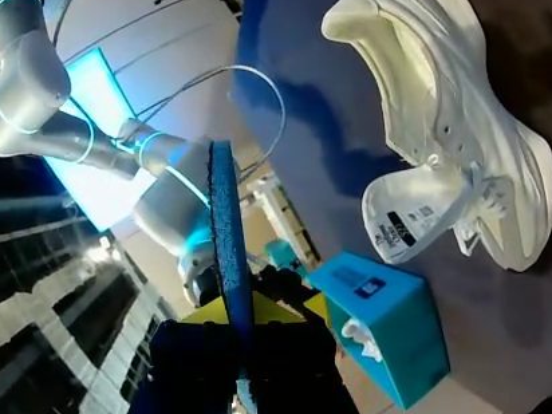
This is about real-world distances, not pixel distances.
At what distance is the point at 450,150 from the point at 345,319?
772mm

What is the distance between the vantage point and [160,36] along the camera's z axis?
1866 millimetres

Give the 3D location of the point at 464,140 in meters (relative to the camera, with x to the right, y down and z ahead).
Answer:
(0.122, -0.039, 0.149)

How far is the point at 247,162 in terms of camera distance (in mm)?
2303

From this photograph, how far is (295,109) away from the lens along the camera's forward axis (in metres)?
0.591

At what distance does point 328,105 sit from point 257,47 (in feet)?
0.794

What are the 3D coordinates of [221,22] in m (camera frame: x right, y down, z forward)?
(-0.425, -1.562, 1.998)

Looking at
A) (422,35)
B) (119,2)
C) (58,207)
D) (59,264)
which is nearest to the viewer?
(422,35)

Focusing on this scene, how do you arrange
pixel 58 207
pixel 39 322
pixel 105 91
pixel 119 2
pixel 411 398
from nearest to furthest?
1. pixel 411 398
2. pixel 105 91
3. pixel 119 2
4. pixel 39 322
5. pixel 58 207

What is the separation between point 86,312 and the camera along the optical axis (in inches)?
167.35

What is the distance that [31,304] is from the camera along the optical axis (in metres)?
3.133

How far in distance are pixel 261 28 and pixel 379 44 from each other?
384 millimetres

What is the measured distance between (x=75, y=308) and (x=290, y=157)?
538.4cm

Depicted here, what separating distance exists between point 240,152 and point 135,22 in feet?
4.775

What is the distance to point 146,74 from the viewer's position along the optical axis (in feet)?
6.222

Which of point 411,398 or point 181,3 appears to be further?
point 181,3

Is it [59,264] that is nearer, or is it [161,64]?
[161,64]

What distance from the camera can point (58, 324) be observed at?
11.439 ft

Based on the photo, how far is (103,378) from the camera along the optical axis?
3.722 meters

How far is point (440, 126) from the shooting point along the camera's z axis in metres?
0.148

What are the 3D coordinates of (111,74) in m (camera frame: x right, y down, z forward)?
(-0.934, -0.759, 1.300)

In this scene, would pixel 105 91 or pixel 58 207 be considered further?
pixel 58 207

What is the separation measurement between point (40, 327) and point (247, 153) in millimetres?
4316
